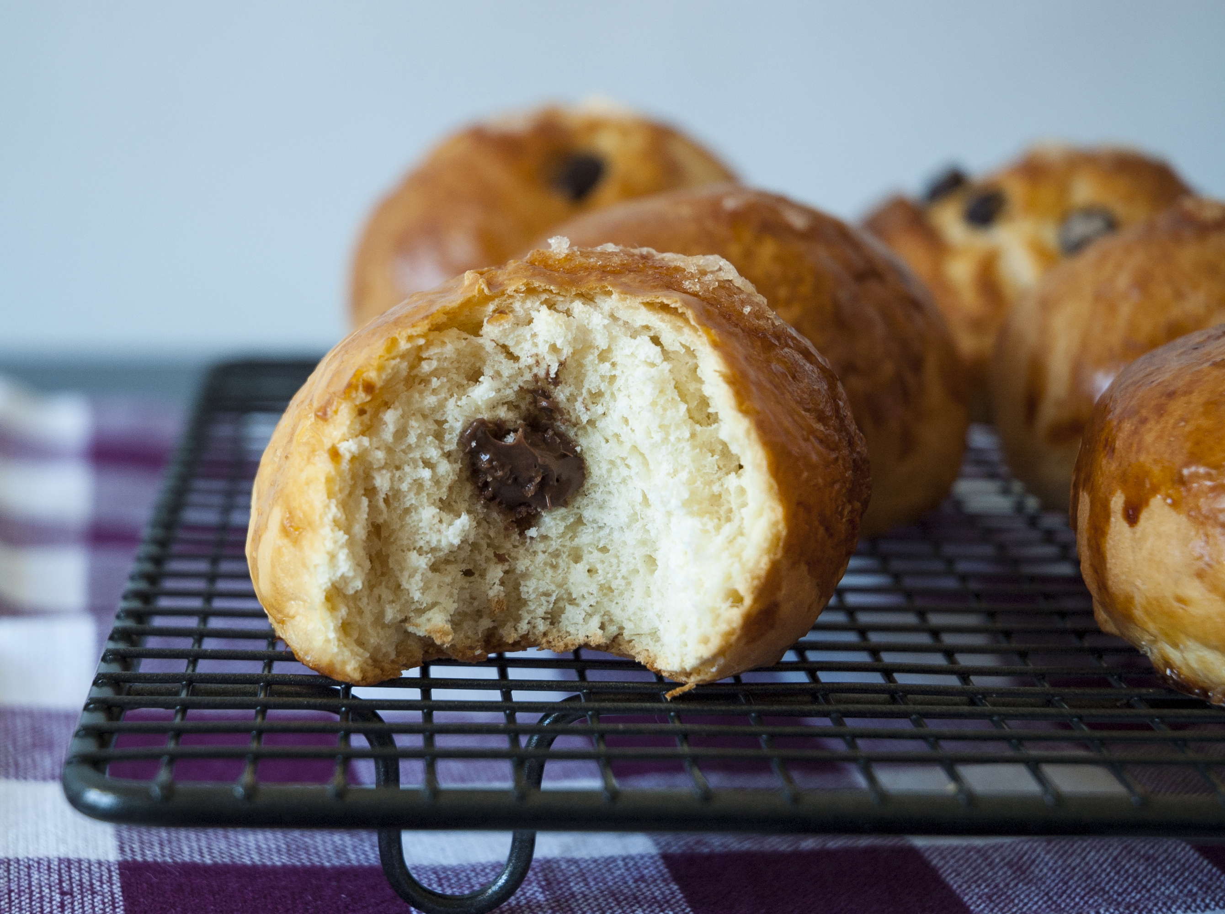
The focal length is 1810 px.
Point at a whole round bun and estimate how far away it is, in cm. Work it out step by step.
Pixel: (561, 473)
Edges: (252, 512), (860, 439)
Apparent size = sqrt((860 - 252)^2 + (512 - 439)^2) = 612 px
Physical size: about 8.3 cm
Depth = focal length * physical size / apparent size = 1810 * 8.3 / 612 = 24.5 cm
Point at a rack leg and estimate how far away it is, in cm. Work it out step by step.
Pixel: (513, 860)
Edges: (406, 900), (582, 713)
Apparent size = sqrt((582 - 406)^2 + (900 - 713)^2) = 257 px
Physical size: about 3.3 cm
Depth = focal length * physical size / apparent size = 1810 * 3.3 / 257 = 23.2 cm
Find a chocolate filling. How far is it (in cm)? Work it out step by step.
Pixel: (523, 461)
Edges: (460, 438), (583, 481)
Apparent size = sqrt((583 - 460)^2 + (481 - 438)^2) = 130 px
Physical size: about 1.8 cm
Depth = focal length * physical size / apparent size = 1810 * 1.8 / 130 = 25.1 cm
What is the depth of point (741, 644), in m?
0.235
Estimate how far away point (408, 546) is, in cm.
24.9
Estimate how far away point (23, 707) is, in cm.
28.5
